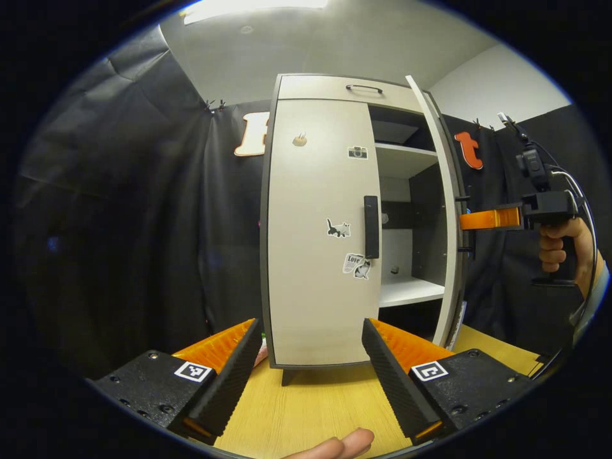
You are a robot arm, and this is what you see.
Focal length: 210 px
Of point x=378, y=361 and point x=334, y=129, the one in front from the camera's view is point x=378, y=361.
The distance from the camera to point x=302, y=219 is 0.419 metres.
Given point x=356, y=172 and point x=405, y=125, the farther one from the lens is point x=405, y=125.
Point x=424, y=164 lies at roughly 0.550 metres from the camera.
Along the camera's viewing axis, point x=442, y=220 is 0.516 metres out.
